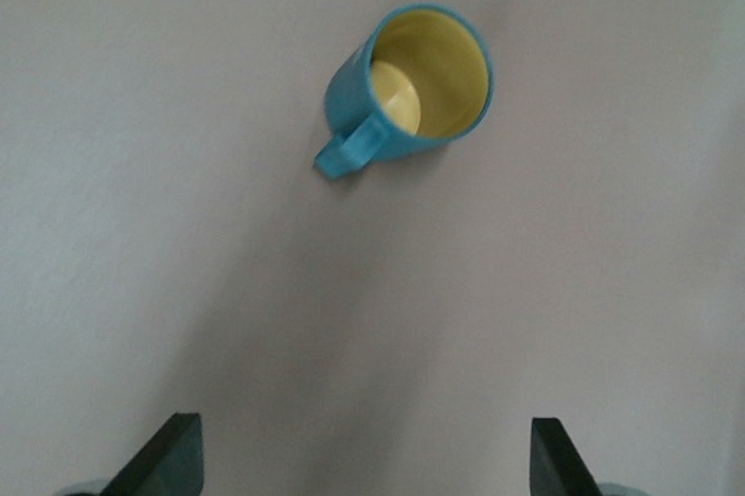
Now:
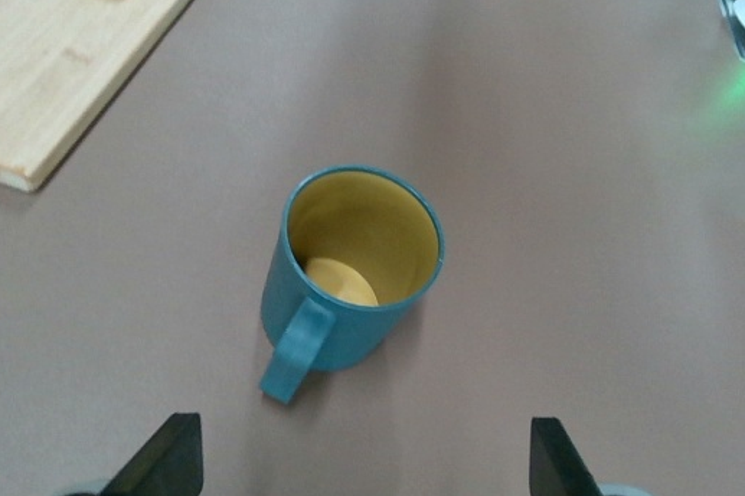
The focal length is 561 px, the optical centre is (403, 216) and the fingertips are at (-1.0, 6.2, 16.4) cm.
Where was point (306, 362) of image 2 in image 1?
[360, 163]
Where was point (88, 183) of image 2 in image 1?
out of view
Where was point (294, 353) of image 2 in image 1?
[353, 154]
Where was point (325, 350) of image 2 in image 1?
[374, 157]
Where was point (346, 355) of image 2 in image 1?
[386, 156]
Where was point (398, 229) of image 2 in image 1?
[457, 68]
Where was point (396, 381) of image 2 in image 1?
[418, 181]
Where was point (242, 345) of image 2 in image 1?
[305, 117]
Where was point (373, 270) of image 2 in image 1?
[425, 88]
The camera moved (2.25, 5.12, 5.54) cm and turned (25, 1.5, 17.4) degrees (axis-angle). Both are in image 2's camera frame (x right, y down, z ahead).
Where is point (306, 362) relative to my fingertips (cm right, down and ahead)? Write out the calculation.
Same point in image 1: (360, 163)
Lens distortion: small
Without the rotation = (360, 163) rotated by (-25, -1.5, -17.4) degrees = (366, 431)
Disparity in y = 431 - 362 = 69 px
Pixels from centre = 431 - 216 = 215 px
Depth = (focal length * move down - pixels from centre * move ahead) / disparity = (561 * 5.12 - 215 * 5.54) / 69 = (2872.32 - 1191.1) / 69 = 1681.22 / 69 = 24.4 cm
Right of the camera = (x - centre x) * depth / focal length = (306 - 403) * 24.4 / 561 = -4.2 cm
Down from the camera = (y - centre y) * depth / focal length = (362 - 216) * 24.4 / 561 = 6.4 cm
Offset = (right, down, depth) - fingertips = (-4.2, 6.4, 24.4) - (-1.0, 6.2, 16.4) = (-3.2, 0.2, 8.0) cm
Between the fingers? no
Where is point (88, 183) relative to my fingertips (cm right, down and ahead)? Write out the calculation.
Same point in image 1: out of view, so can't triangulate
Estimated depth ~ 33.6 cm
Right of the camera ~ -19.1 cm
Down from the camera ~ -2.0 cm
Offset = (right, down, depth) - fingertips = (-19.1, -2.0, 33.6) - (-1.0, 6.2, 16.4) = (-18.1, -8.2, 17.2) cm
Between the fingers? no
